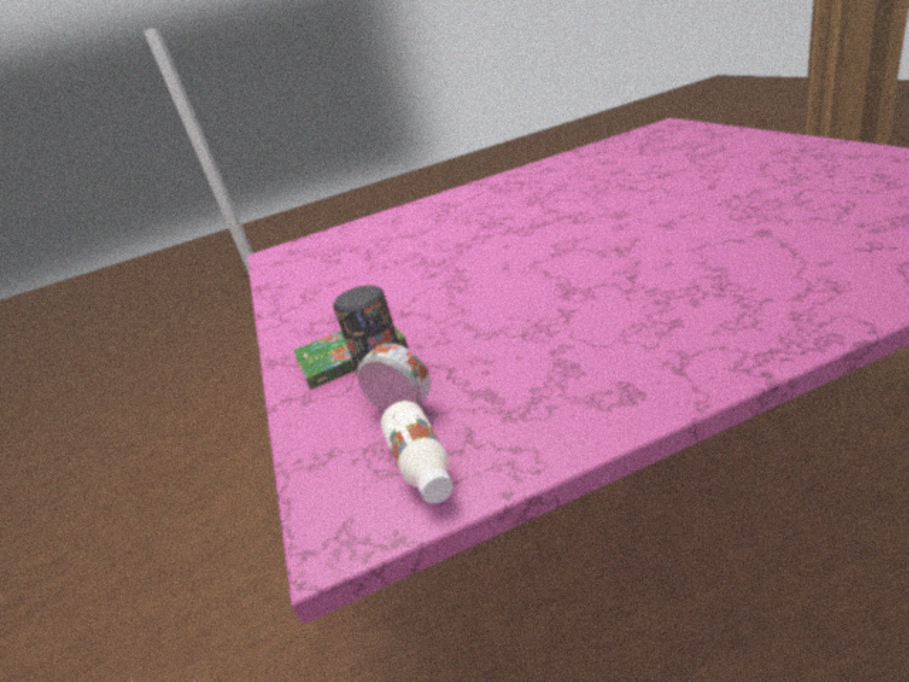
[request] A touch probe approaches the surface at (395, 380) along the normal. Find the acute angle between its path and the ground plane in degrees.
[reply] About 0 degrees
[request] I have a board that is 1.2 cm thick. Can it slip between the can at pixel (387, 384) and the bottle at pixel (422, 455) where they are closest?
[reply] Yes
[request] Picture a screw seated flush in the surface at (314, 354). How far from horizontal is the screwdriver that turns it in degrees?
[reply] About 90 degrees
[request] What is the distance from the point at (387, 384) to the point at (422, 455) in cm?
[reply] About 13.6 cm
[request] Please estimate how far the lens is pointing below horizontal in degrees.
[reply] About 30 degrees
